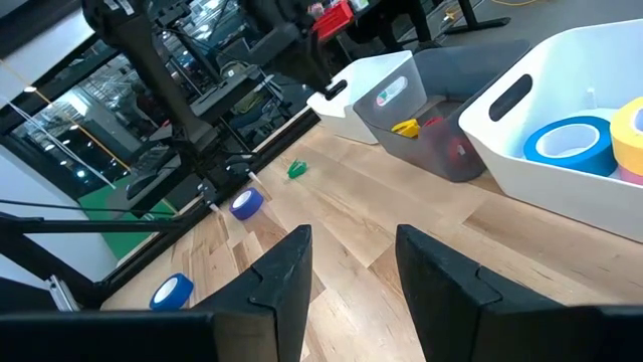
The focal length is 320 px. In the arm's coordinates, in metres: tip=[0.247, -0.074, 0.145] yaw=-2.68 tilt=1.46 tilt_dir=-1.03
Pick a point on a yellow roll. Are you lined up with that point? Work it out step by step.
Yellow roll: at (626, 127)
Spot straight below the gripper: below the image
Error right in the image: about 0.149 m
Error up in the image: about 0.109 m
Image right, in the arm's axes = (cos(yaw), sin(yaw)) = (cos(-2.68), sin(-2.68)) = (-0.895, -0.445)
Image up, in the arm's axes = (-sin(yaw), cos(yaw)) = (0.445, -0.895)
Move = error right * image right + error up * image up = 0.149 * (-0.895, -0.445) + 0.109 * (0.445, -0.895) = (-0.085, -0.164) m
Target = tip + move = (0.247, -0.074) + (-0.085, -0.164) = (0.162, -0.238) m
Distance to move = sqrt((-0.085)^2 + (-0.164)^2) = 0.185 m
Lined up (within 0.02 m)? 0.185 >= 0.02, so no
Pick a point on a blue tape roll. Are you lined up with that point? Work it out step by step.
Blue tape roll: at (570, 145)
Spot straight below the gripper: below the image
Error right in the image: about 0.138 m
Error up in the image: about 0.158 m
Image right, in the arm's axes = (cos(yaw), sin(yaw)) = (cos(-2.68), sin(-2.68)) = (-0.895, -0.445)
Image up, in the arm's axes = (-sin(yaw), cos(yaw)) = (0.445, -0.895)
Move = error right * image right + error up * image up = 0.138 * (-0.895, -0.445) + 0.158 * (0.445, -0.895) = (-0.053, -0.203) m
Target = tip + move = (0.247, -0.074) + (-0.053, -0.203) = (0.194, -0.277) m
Distance to move = sqrt((-0.053)^2 + (-0.203)^2) = 0.210 m
Lined up (within 0.02 m)? 0.210 >= 0.02, so no
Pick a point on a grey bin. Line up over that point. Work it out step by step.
Grey bin: at (447, 74)
Spot straight below the gripper: below the image
Error right in the image: about 0.120 m
Error up in the image: about 0.377 m
Image right, in the arm's axes = (cos(yaw), sin(yaw)) = (cos(-2.68), sin(-2.68)) = (-0.895, -0.445)
Image up, in the arm's axes = (-sin(yaw), cos(yaw)) = (0.445, -0.895)
Move = error right * image right + error up * image up = 0.120 * (-0.895, -0.445) + 0.377 * (0.445, -0.895) = (0.060, -0.391) m
Target = tip + move = (0.247, -0.074) + (0.060, -0.391) = (0.307, -0.465) m
Distance to move = sqrt(0.060^2 + (-0.391)^2) = 0.396 m
Lined up to begin with (within 0.02 m)? 0.396 >= 0.02, so no
